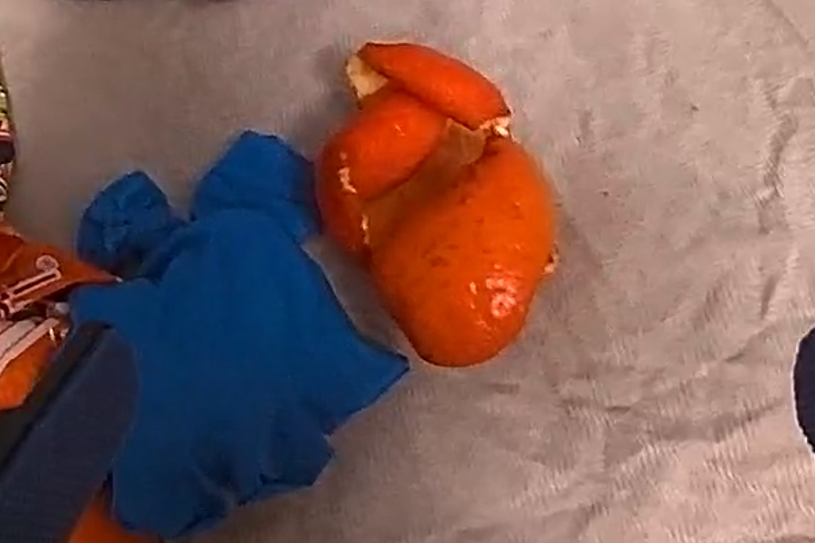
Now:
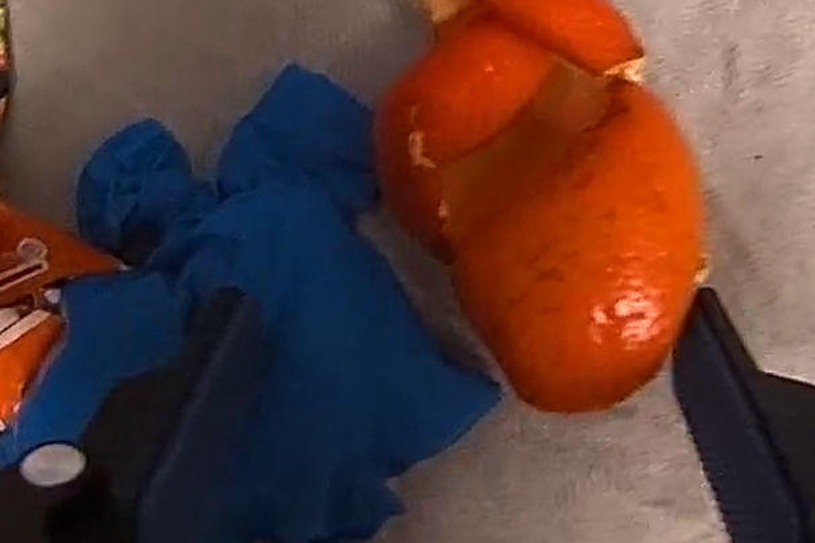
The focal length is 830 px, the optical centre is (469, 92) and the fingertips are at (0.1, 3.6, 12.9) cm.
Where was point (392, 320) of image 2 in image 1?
[323, 312]
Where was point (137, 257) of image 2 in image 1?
[128, 273]
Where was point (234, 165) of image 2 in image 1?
[204, 205]
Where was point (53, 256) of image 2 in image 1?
[64, 268]
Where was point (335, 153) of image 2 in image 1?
[283, 194]
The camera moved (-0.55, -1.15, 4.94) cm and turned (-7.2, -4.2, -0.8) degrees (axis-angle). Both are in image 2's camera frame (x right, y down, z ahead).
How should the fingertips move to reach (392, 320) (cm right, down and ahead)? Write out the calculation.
Match in image 1: (323, 312)
Lens distortion: small
Without the rotation = (323, 312) rotated by (7.2, 4.2, 0.8) degrees = (386, 200)
Parallax in y = 200 − 320 = -120 px
Pixels from centre = 200 − 92 = 108 px
Depth = (focal length × move down − pixels from centre × move ahead) / parallax = (830 × (-1.15) − 108 × 4.94) / (-120) = (-954.5 − 533.52) / (-120) = -1488.02 / (-120) = 12.4 cm
Right of the camera = (x − centre x) × depth / focal length = (392 − 469) × 12.4 / 830 = -1.2 cm
Down from the camera = (y − centre y) × depth / focal length = (320 − 92) × 12.4 / 830 = 3.4 cm
Offset = (right, down, depth) − fingertips = (-1.2, 3.4, 12.4) − (0.1, 3.6, 12.9) = (-1.3, -0.2, -0.5) cm
Between the fingers? yes
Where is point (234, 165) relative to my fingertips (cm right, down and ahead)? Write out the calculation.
Match in image 1: (204, 205)
Lens distortion: small
Without the rotation = (204, 205) rotated by (7.2, 4.2, 0.8) degrees = (271, 96)
Parallax in y = 96 − 165 = -69 px
Pixels from centre = 96 − 92 = 4 px
Depth = (focal length × move down − pixels from centre × move ahead) / parallax = (830 × (-1.15) − 4 × 4.94) / (-69) = (-954.5 − 19.76) / (-69) = -974.26 / (-69) = 14.1 cm
Right of the camera = (x − centre x) × depth / focal length = (234 − 469) × 14.1 / 830 = -4.0 cm
Down from the camera = (y − centre y) × depth / focal length = (165 − 92) × 14.1 / 830 = 1.2 cm
Offset = (right, down, depth) − fingertips = (-4.0, 1.2, 14.1) − (0.1, 3.6, 12.9) = (-4.1, -2.4, 1.2) cm
Between the fingers? no
